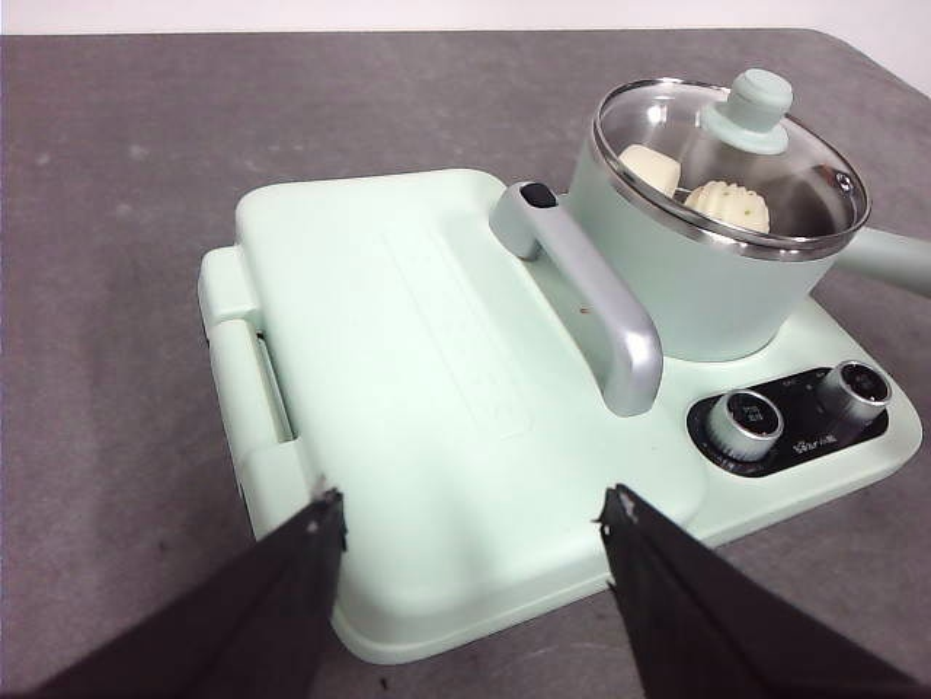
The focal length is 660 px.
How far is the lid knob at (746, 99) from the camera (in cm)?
33.8
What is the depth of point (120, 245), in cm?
44.0
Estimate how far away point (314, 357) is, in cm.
29.4
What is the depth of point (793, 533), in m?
0.385
